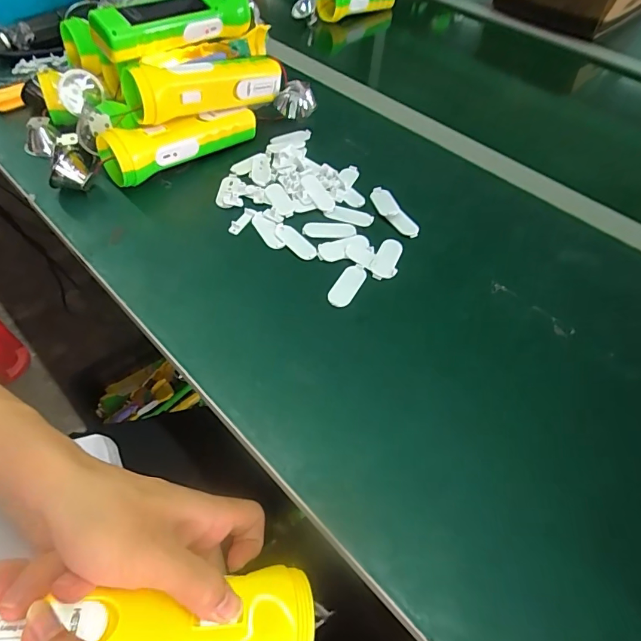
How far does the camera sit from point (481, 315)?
1.186ft

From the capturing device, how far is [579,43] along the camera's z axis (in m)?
0.818

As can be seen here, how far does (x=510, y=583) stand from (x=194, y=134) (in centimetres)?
46.0

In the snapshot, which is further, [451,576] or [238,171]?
[238,171]

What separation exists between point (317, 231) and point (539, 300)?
208 millimetres

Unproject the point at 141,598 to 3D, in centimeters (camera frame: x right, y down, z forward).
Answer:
(-9.1, 14.2, 21.6)

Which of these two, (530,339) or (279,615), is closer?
(279,615)

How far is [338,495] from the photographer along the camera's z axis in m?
0.264

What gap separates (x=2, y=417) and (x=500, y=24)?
109.5cm

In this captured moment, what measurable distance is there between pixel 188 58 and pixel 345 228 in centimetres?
25.6

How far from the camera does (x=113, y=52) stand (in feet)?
1.324

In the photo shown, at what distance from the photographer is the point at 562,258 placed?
1.327ft

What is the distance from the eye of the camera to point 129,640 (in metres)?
0.203

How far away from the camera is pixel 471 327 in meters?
0.355

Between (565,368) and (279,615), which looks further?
(565,368)

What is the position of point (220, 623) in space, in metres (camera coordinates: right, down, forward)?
(-0.051, 0.155, 0.217)

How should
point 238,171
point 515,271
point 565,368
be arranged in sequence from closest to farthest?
point 565,368 → point 515,271 → point 238,171

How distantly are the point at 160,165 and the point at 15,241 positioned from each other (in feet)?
4.844

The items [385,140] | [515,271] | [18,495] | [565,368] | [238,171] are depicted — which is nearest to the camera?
[18,495]

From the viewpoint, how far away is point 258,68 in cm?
45.9

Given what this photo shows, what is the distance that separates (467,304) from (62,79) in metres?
0.474

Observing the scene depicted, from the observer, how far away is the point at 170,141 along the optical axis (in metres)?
0.419

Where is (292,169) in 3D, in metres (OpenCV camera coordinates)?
(-0.030, -0.160, 0.450)
